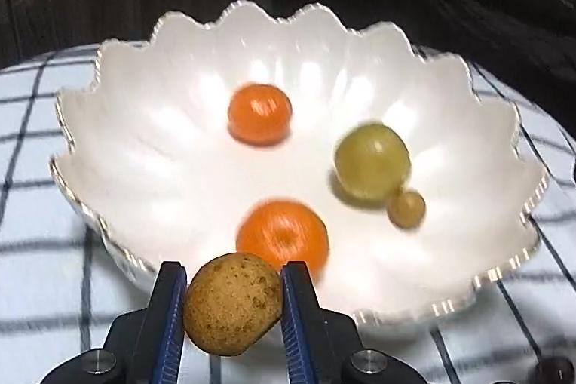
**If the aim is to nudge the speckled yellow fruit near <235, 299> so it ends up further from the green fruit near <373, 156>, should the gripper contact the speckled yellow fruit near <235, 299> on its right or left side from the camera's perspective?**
right

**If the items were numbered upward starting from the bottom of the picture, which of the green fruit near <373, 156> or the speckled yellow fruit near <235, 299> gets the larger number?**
the green fruit

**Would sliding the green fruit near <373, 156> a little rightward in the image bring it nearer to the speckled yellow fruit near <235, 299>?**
no

